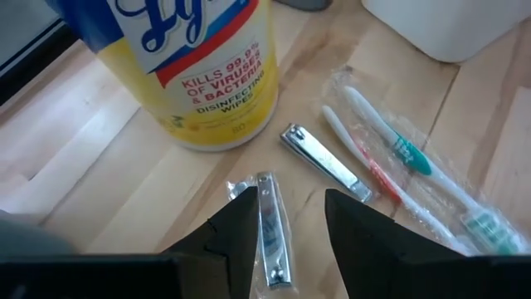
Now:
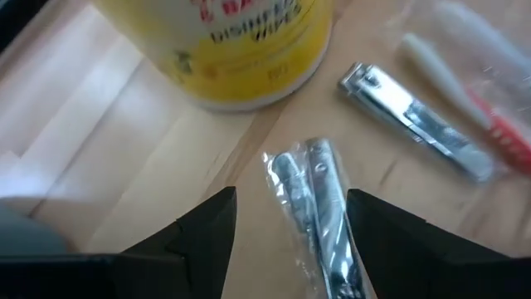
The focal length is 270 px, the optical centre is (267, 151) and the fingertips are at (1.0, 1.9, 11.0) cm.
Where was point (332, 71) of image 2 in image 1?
[276, 127]
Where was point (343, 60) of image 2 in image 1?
[284, 119]
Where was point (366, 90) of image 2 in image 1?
[296, 142]
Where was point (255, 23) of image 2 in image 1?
[224, 104]
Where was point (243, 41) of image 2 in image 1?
[217, 112]
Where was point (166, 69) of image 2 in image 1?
[163, 122]
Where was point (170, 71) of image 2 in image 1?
[166, 123]
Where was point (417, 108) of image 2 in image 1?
[328, 155]
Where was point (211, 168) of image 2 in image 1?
[189, 191]
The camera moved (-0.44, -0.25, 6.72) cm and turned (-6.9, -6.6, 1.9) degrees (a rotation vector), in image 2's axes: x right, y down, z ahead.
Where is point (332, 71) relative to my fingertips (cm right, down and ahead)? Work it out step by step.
Match in image 1: (276, 127)
Lens distortion: small
Corrected for the turn = (276, 127) rotated by (6.9, 6.6, -1.9) degrees = (307, 92)
Parallax in x = 307 - 332 = -25 px
Pixels from centre = 307 - 267 = 40 px
Depth = (focal length * move right - pixels from centre * move ahead) / parallax = (270 * (-0.44) - 40 * 6.72) / (-25) = (-118.8 - 268.8) / (-25) = -387.6 / (-25) = 15.5 cm
Right of the camera = (x - centre x) * depth / focal length = (332 - 267) * 15.5 / 270 = 3.7 cm
Down from the camera = (y - centre y) * depth / focal length = (71 - 151) * 15.5 / 270 = -4.6 cm
Offset = (right, down, depth) - fingertips = (3.7, -4.6, 15.5) - (1.0, 1.9, 11.0) = (2.7, -6.5, 4.5) cm
Is that point where the fingertips would close? no
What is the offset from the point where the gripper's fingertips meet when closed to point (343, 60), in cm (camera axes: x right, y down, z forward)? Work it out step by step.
Match in image 1: (284, 119)
Lens distortion: small
Corrected for the turn = (284, 119) rotated by (6.9, 6.6, -1.9) degrees = (315, 84)
Parallax in x = 315 - 343 = -28 px
Pixels from centre = 315 - 267 = 48 px
Depth = (focal length * move right - pixels from centre * move ahead) / parallax = (270 * (-0.44) - 48 * 6.72) / (-28) = (-118.8 - 322.56) / (-28) = -441.36 / (-28) = 15.8 cm
Right of the camera = (x - centre x) * depth / focal length = (343 - 267) * 15.8 / 270 = 4.4 cm
Down from the camera = (y - centre y) * depth / focal length = (60 - 151) * 15.8 / 270 = -5.3 cm
Offset = (right, down, depth) - fingertips = (4.4, -5.3, 15.8) - (1.0, 1.9, 11.0) = (3.4, -7.2, 4.8) cm
Is that point where the fingertips would close? no
